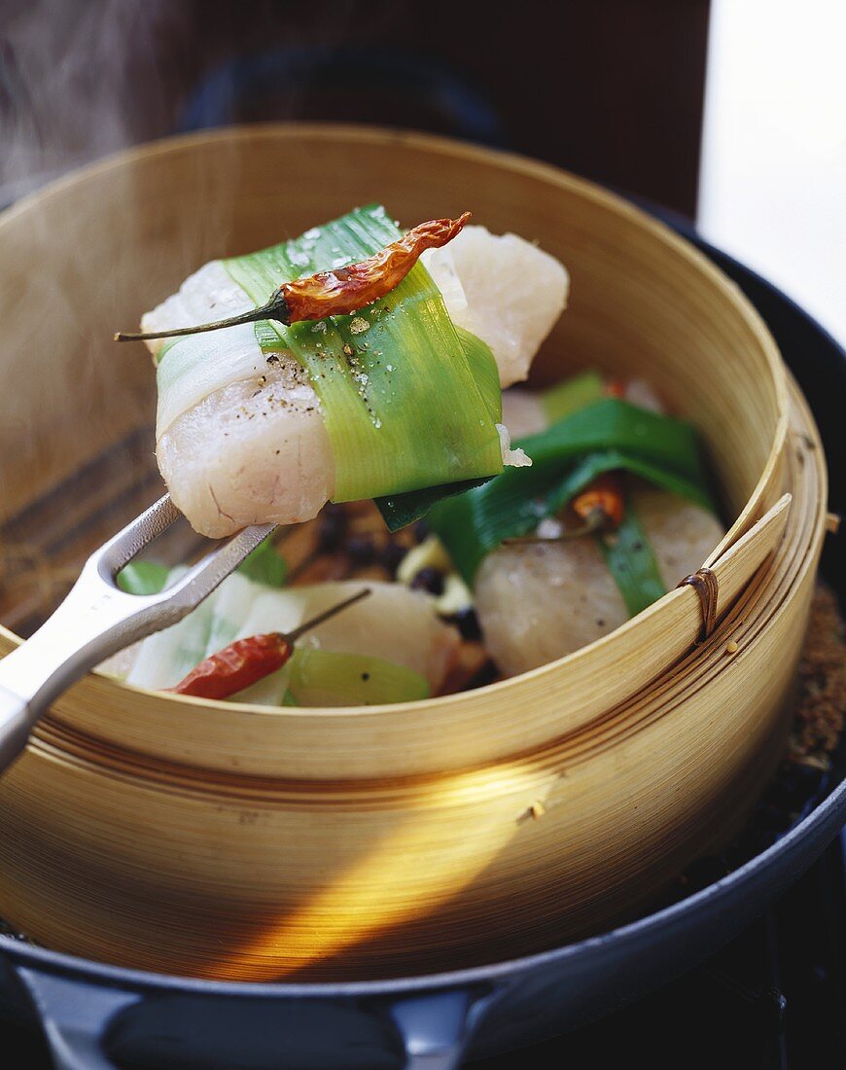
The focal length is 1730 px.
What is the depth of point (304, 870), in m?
0.314
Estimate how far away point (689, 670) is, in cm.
33.2
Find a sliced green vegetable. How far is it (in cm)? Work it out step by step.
Position in the image: (382, 366)
Endpoints: (296, 241), (459, 479)
Apparent span = sqrt((459 - 296)^2 + (479 - 241)^2) = 288 px
Actual span: about 5.5 cm
Depth = focal length * actual span / apparent span = 1730 * 5.5 / 288 = 33.0 cm
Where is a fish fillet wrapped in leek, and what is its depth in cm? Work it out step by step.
Position in the image: (277, 400)
Endpoints: (158, 455), (566, 278)
Apparent span = sqrt((566 - 158)^2 + (455 - 278)^2) = 445 px
Actual span: about 8.4 cm
Depth = focal length * actual span / apparent span = 1730 * 8.4 / 445 = 32.7 cm
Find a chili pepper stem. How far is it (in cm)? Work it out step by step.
Position in the image: (249, 316)
Endpoints: (115, 339), (288, 309)
Apparent span = sqrt((288 - 115)^2 + (339 - 309)^2) = 176 px
Actual span: about 3.3 cm
Depth = focal length * actual span / apparent span = 1730 * 3.3 / 176 = 32.4 cm
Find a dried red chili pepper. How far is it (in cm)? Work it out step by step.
Position in the image: (333, 286)
Endpoints: (118, 340), (468, 218)
Apparent span = sqrt((468 - 118)^2 + (340 - 218)^2) = 371 px
Actual span: about 7.0 cm
Depth = focal length * actual span / apparent span = 1730 * 7.0 / 371 = 32.6 cm
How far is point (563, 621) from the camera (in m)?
0.393
